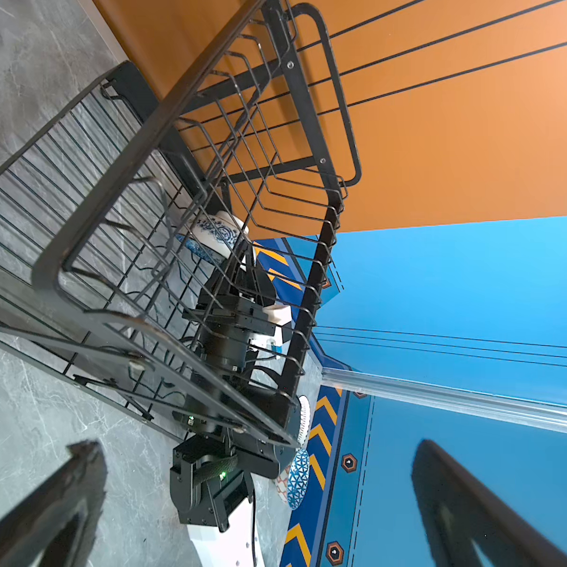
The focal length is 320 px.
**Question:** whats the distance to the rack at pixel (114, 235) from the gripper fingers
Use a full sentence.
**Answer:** From the end effector fingertips to the rack at pixel (114, 235) it is 14.5 in.

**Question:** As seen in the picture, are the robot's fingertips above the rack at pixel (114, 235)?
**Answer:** No.

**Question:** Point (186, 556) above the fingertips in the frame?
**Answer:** No.

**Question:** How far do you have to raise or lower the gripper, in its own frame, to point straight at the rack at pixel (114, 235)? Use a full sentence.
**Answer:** The up/down offset of the rack at pixel (114, 235) from the tool axis, in the gripper's own frame, is 1.8 in down.

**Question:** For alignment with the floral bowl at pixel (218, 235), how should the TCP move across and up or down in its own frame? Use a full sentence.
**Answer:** The alignment correction needed for the floral bowl at pixel (218, 235) in the gripper's own frame is 1.9 in to the left and 1.7 in down.

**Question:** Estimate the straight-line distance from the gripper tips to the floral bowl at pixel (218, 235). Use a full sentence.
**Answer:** From the end effector fingertips to the floral bowl at pixel (218, 235) it is 12.4 in.

